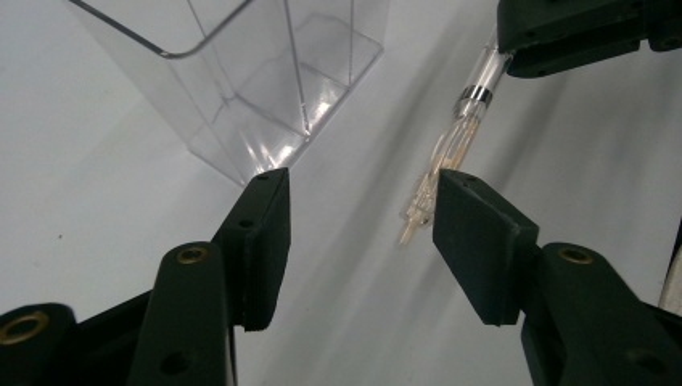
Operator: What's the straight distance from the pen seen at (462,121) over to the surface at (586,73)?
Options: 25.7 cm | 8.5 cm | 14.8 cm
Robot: 14.8 cm
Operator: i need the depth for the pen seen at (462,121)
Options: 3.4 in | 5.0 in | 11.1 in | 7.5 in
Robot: 5.0 in
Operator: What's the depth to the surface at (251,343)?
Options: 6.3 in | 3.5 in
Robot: 6.3 in
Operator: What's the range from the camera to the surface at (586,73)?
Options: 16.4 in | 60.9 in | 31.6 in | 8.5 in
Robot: 8.5 in
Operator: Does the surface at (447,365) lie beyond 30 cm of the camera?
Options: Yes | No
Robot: No
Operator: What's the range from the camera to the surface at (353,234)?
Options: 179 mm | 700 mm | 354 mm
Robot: 179 mm
